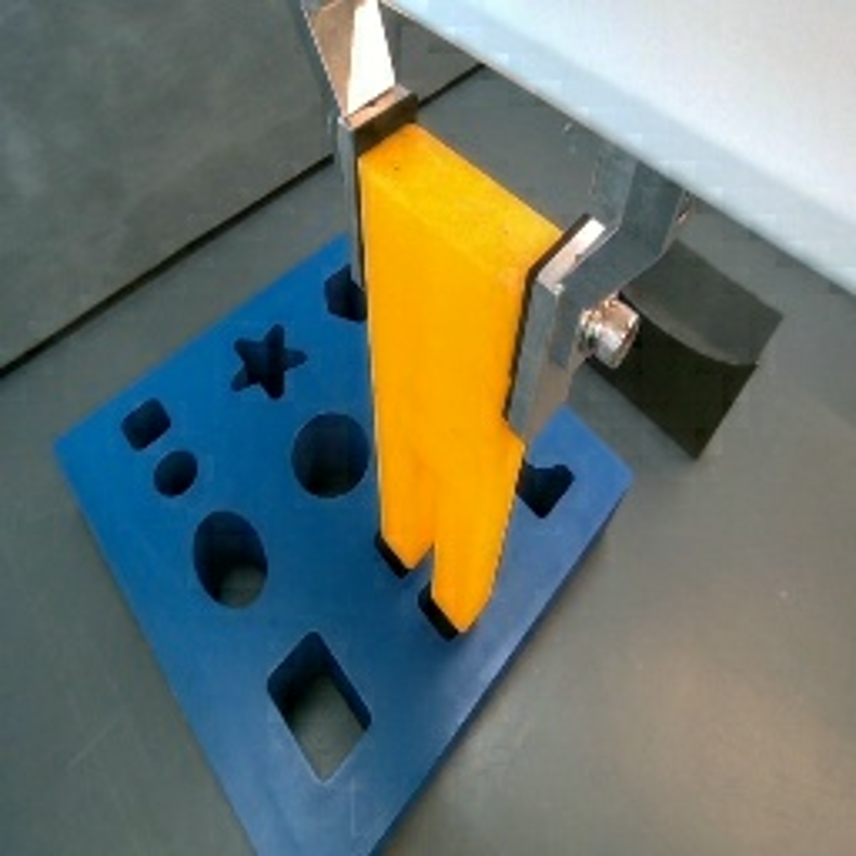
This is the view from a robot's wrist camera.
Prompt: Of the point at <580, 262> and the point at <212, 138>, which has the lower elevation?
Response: the point at <212, 138>

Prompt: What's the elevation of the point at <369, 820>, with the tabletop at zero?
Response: approx. 48 millimeters

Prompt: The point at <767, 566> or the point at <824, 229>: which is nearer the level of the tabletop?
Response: the point at <767, 566>

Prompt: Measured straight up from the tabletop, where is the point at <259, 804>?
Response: approx. 48 millimeters

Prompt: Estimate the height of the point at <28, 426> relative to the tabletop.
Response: approx. 0 millimeters

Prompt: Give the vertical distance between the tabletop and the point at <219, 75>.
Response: approx. 66 millimeters

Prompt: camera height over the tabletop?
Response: approx. 284 millimeters

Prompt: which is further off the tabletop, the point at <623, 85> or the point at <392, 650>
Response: the point at <623, 85>

